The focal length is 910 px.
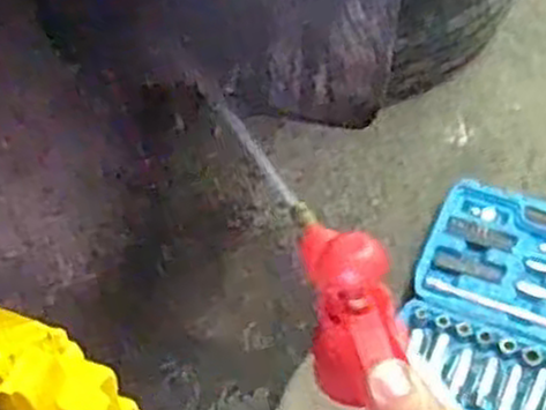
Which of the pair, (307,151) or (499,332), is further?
(307,151)

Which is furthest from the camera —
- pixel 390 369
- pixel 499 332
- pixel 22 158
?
pixel 22 158

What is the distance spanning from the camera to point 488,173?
124.8 cm

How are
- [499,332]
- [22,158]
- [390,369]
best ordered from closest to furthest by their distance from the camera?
1. [390,369]
2. [499,332]
3. [22,158]

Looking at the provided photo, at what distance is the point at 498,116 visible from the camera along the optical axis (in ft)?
4.237

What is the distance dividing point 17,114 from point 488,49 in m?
0.687

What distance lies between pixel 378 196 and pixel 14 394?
0.849 meters

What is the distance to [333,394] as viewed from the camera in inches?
18.50

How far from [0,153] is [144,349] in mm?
372

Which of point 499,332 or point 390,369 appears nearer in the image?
point 390,369

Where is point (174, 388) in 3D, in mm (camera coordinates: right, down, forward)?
(-116, 216, 1058)

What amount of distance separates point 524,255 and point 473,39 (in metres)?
0.322

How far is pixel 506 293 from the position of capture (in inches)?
43.24

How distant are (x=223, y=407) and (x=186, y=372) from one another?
0.069 meters

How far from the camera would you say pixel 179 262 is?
3.786 ft

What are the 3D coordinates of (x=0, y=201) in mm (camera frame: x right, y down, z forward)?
(-378, -5, 1237)

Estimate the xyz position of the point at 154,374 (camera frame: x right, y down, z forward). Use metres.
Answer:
(-0.142, 0.203, 1.074)

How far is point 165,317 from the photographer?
1.122m

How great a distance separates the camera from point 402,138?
1275mm

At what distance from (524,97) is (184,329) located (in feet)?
1.931

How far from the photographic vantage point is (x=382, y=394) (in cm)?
39.3

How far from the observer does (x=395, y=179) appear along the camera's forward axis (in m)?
1.254
